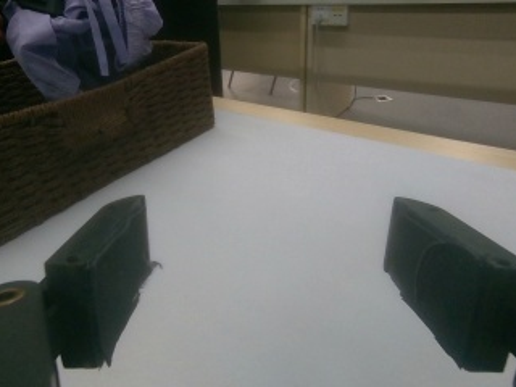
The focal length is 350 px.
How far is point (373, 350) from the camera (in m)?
0.226
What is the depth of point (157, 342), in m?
0.244
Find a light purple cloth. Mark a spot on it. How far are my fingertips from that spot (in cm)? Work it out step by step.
Where the fingertips would meet: pixel (262, 213), depth: about 11.2 cm
Light purple cloth: pixel (74, 49), depth: about 38.2 cm
Forward = object depth - fingertip depth = 38.2 - 11.2 = 27.0 cm
Right of the fingertips: about -18.4 cm
Down from the fingertips: about -16.4 cm
Distance = sqrt(forward^2 + right^2 + down^2) = sqrt(27.0^2 + (-18.4)^2 + (-16.4)^2) = 36.6 cm
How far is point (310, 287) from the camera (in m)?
0.274
